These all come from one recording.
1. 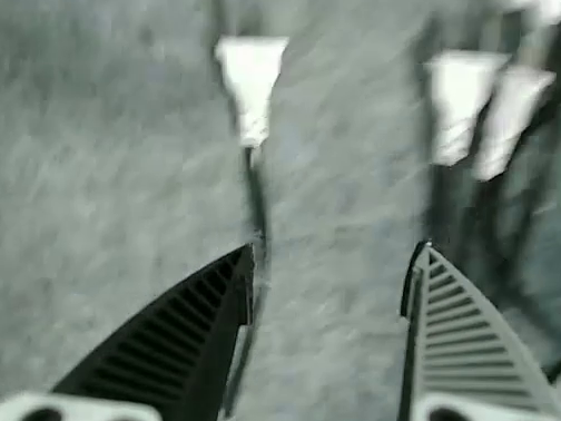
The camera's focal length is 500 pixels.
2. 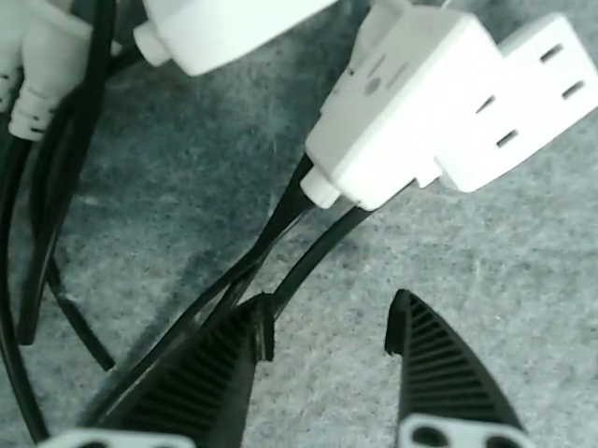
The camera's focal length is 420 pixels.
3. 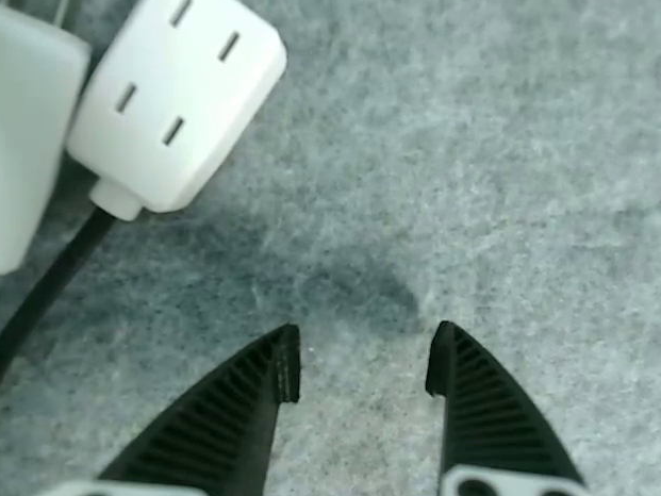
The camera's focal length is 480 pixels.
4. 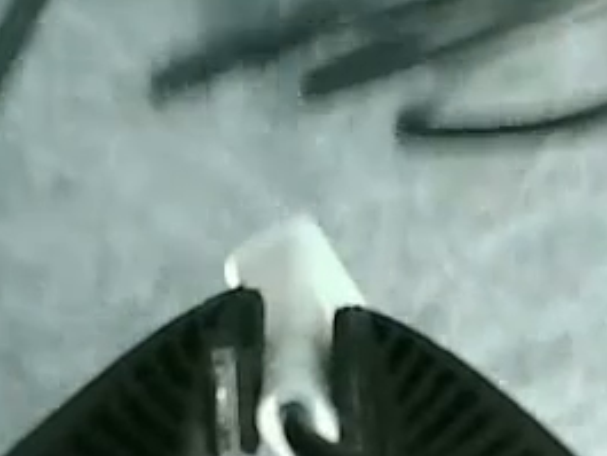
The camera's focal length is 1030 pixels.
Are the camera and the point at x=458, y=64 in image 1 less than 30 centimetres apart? yes
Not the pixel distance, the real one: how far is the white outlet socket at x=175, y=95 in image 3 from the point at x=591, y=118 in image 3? approximately 10.7 centimetres
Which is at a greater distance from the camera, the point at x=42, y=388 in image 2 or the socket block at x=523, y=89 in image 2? the point at x=42, y=388 in image 2
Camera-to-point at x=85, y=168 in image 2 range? approximately 14.2 centimetres
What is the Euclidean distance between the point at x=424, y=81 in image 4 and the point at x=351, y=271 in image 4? approximately 3.9 centimetres
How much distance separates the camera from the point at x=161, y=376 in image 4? approximately 11.5 centimetres
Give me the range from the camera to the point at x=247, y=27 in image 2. approximately 11.0 centimetres
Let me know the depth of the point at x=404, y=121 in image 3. approximately 12.9 centimetres
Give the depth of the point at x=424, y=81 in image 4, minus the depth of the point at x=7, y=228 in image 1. -2.8 centimetres
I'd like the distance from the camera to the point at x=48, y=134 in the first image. approximately 18.8 centimetres
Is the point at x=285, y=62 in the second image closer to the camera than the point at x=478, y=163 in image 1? yes
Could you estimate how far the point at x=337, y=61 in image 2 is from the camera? approximately 13.6 centimetres
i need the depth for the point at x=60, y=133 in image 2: approximately 13.2 centimetres
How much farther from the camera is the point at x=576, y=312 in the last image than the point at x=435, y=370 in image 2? 9.8 centimetres
